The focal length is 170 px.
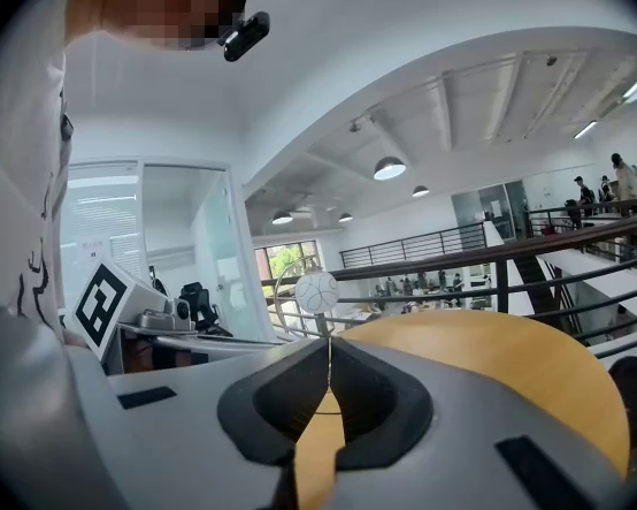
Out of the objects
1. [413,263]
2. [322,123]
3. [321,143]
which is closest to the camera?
[413,263]

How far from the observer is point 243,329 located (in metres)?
2.113

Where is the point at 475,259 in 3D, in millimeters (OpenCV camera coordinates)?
(801, 25, 699)

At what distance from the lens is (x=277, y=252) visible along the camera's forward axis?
5.582 m

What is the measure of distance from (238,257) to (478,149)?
21.837 feet

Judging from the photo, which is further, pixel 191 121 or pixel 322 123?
pixel 191 121

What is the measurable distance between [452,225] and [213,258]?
6360 mm

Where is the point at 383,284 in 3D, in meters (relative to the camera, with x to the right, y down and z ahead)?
(2.260, 1.051, 5.781)

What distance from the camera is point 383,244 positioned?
19.668ft

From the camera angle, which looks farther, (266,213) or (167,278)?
(266,213)

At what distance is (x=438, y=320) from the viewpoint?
64.4cm

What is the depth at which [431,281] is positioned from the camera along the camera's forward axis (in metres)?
4.931

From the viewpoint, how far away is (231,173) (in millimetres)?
1782

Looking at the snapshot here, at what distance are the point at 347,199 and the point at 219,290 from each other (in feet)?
16.534

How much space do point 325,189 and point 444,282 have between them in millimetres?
4820

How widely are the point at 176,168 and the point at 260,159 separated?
867mm

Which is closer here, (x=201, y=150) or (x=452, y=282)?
(x=201, y=150)

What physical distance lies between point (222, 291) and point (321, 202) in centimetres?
418.0

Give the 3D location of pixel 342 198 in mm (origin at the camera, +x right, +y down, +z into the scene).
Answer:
(813, -1975, 5877)

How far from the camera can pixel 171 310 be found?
135 millimetres

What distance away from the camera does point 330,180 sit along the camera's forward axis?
16.681ft

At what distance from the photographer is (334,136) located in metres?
3.283

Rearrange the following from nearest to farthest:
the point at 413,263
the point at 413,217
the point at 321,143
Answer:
the point at 413,263 < the point at 321,143 < the point at 413,217
